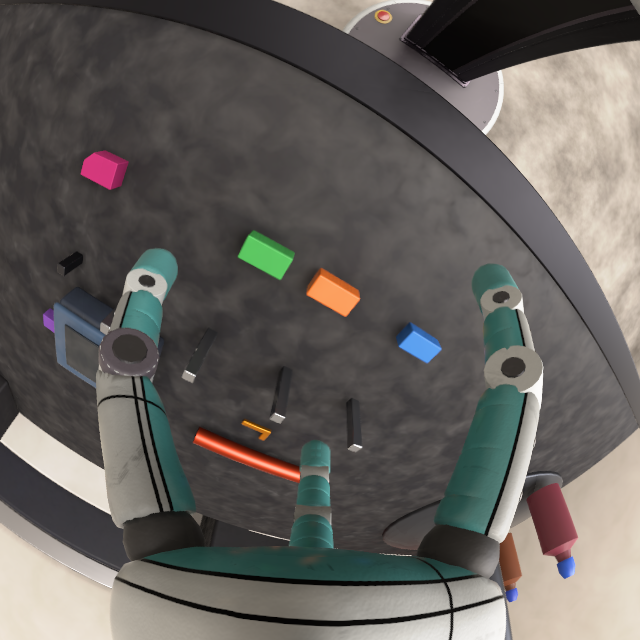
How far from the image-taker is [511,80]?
717 mm

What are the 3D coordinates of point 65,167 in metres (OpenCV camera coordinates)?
(-0.343, -0.206, 0.266)

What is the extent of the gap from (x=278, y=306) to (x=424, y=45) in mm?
775

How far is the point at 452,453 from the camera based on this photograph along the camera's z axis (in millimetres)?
555

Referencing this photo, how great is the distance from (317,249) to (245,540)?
149.3 cm

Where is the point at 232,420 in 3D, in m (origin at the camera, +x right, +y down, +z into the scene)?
(-0.158, 0.182, 0.509)

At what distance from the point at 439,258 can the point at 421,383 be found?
20.3 centimetres

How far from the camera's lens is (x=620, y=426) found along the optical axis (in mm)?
555

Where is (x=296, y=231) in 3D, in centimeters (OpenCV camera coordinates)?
(-2.6, -9.7, 32.2)

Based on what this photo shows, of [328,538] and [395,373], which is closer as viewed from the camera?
[328,538]

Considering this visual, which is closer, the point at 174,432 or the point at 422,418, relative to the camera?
the point at 422,418

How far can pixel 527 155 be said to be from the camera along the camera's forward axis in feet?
2.87

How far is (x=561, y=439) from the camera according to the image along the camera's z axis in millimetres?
554

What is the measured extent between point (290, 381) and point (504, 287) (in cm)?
35.7

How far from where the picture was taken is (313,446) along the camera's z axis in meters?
0.15

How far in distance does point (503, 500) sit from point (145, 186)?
39.5 centimetres

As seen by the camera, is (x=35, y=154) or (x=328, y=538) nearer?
(x=328, y=538)

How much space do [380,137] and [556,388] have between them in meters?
0.54

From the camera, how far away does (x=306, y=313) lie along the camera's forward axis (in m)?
0.38

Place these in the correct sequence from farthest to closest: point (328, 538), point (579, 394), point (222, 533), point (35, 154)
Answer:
1. point (222, 533)
2. point (579, 394)
3. point (35, 154)
4. point (328, 538)

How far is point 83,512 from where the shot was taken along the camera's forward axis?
884 millimetres

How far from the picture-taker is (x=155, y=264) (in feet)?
0.28

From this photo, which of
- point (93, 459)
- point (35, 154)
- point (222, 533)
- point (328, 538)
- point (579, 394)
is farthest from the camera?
point (222, 533)
